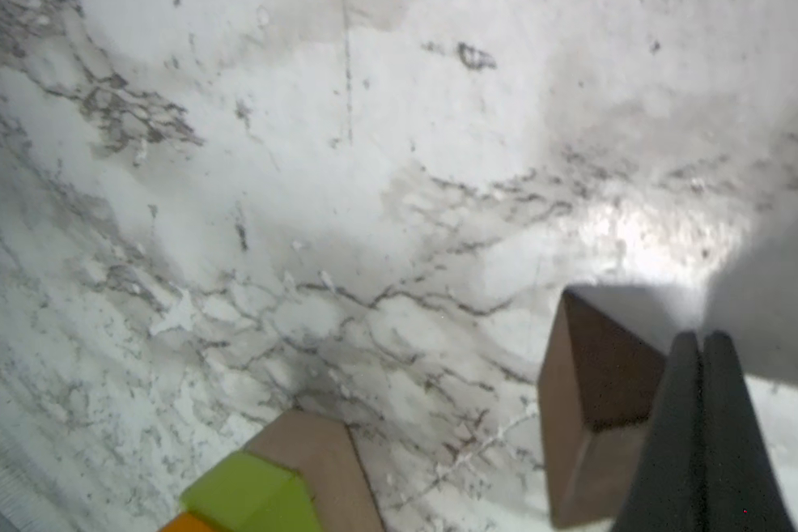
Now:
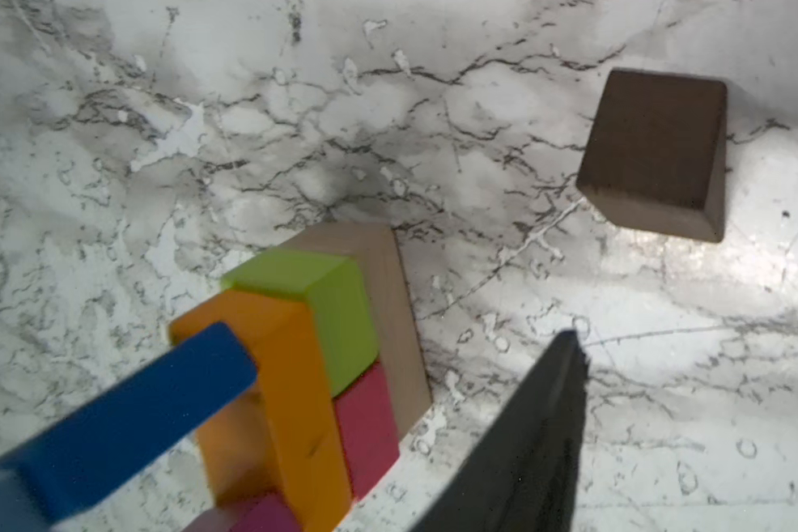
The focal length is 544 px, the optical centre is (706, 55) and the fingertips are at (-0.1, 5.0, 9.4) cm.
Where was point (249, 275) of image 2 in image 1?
[203, 498]
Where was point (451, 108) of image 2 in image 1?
[373, 329]
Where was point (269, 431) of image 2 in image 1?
out of view
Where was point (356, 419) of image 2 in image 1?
out of view
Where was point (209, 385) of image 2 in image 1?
out of view
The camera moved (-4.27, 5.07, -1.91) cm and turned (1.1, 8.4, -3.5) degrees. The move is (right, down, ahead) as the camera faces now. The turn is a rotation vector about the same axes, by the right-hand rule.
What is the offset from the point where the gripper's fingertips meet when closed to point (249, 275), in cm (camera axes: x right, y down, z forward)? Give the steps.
Match in image 1: (203, 498)
Lens distortion: small
With the camera's turn undone = (203, 498) rotated by (-1.1, -8.4, 3.5) degrees = (-15, 556)
Disparity in y = 556 - 275 = 281 px
Pixels from centre = 556 - 55 = 501 px
Depth = (focal length × move down - pixels from centre × move ahead) / disparity = (544 × 5.07 - 501 × (-1.91)) / 281 = (2758.08 - (-956.91)) / 281 = 3714.99 / 281 = 13.2 cm
Right of the camera ≈ -11.1 cm
Down from the camera ≈ 5.0 cm
Offset = (right, down, depth) - fingertips = (-11.1, 5.0, 13.2) - (-0.1, 5.0, 9.4) = (-11.0, 0.0, 3.8) cm
Is that point where the fingertips would close? no
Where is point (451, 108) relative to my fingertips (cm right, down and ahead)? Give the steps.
Match in image 1: (373, 329)
Lens distortion: small
With the camera's turn undone = (373, 329) rotated by (-1.1, -8.4, 3.5) degrees = (228, 348)
Disparity in y = 348 - 108 = 240 px
Pixels from centre = 348 - 55 = 293 px
Depth = (focal length × move down - pixels from centre × move ahead) / disparity = (544 × 5.07 - 293 × (-1.91)) / 240 = (2758.08 - (-559.63)) / 240 = 3317.71 / 240 = 13.8 cm
Right of the camera = (x - centre x) × depth / focal length = (451 - 706) × 13.8 / 544 = -6.5 cm
Down from the camera = (y - centre y) × depth / focal length = (108 - 55) × 13.8 / 544 = 1.3 cm
Offset = (right, down, depth) - fingertips = (-6.5, 1.3, 13.8) - (-0.1, 5.0, 9.4) = (-6.4, -3.7, 4.4) cm
Is that point where the fingertips would close? no
